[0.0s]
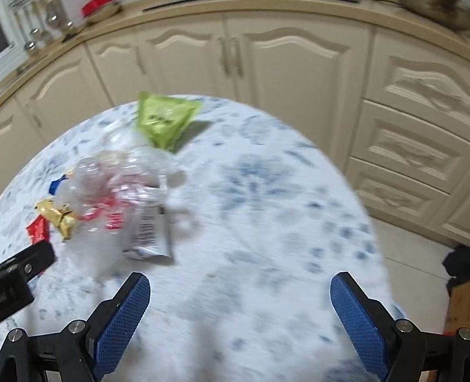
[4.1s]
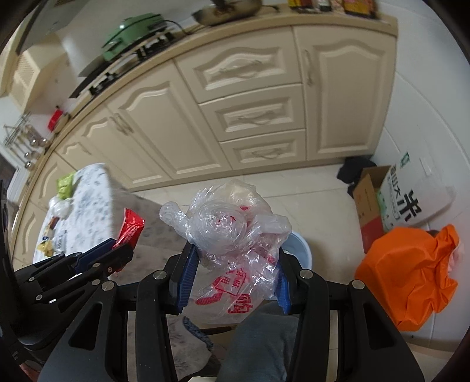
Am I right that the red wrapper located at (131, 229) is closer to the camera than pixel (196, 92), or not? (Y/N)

Y.

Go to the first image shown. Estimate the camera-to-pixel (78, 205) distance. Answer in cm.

Approximately 15.8 cm.

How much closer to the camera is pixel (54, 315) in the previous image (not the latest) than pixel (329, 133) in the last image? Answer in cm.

54.5 cm.

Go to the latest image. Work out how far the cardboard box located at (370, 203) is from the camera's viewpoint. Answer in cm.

Approximately 58.3 cm.

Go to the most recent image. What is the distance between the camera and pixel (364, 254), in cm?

Approximately 63.3 cm.

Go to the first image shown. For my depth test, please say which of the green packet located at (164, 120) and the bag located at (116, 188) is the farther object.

The green packet.

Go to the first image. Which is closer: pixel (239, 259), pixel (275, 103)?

Pixel (239, 259).

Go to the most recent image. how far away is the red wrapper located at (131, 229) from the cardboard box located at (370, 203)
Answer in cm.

Approximately 79.5 cm.

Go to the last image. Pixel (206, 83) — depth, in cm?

Approximately 55.9 cm.

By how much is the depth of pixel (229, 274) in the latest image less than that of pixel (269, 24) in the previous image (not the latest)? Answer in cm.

45.0 cm.

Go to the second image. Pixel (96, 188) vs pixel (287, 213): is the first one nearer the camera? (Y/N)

Y.

